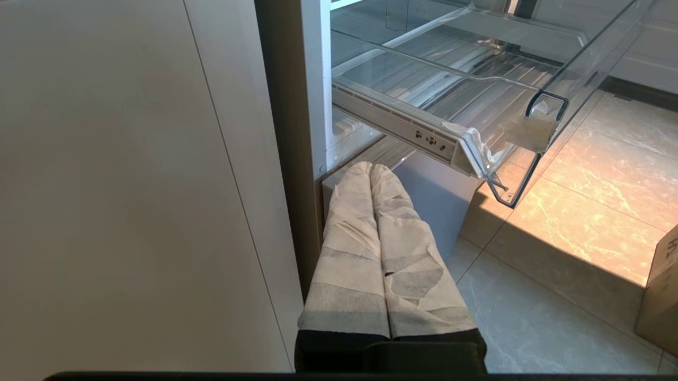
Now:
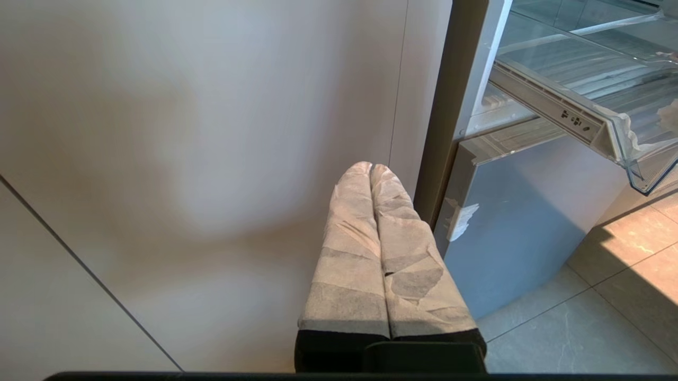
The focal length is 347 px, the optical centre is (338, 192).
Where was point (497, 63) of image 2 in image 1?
[336, 87]
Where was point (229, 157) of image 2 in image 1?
out of view
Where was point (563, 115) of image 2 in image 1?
[417, 135]
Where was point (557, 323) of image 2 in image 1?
[465, 295]
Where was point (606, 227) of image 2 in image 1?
[479, 190]
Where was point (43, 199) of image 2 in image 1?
out of view
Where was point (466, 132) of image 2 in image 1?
[327, 167]
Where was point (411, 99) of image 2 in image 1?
[248, 154]
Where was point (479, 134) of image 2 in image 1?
[341, 164]
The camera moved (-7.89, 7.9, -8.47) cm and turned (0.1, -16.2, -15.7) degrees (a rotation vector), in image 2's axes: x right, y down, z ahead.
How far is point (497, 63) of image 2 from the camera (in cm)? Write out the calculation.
Same point in image 1: (336, 87)
Lens distortion: small
Without the rotation = (336, 87) rotated by (-0.1, 16.2, 15.7) degrees = (466, 100)
Disparity in y = 100 − 63 = 37 px
Pixels from centre = 100 − 192 = -92 px
Depth = (focal length × move down − pixels from centre × move ahead) / disparity = (347 × 7.9 − (-92) × (-8.47)) / 37 = (2741.3 − 779.24) / 37 = 1962.06 / 37 = 53.0 cm
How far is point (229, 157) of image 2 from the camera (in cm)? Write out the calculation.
Same point in image 1: out of view, so can't triangulate
Depth by eye ≈ 41.9 cm
